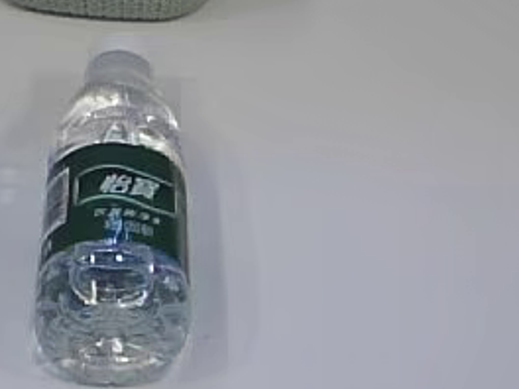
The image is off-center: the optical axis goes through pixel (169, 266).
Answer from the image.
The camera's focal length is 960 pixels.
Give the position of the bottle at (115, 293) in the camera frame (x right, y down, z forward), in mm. [-20, 10, 354]
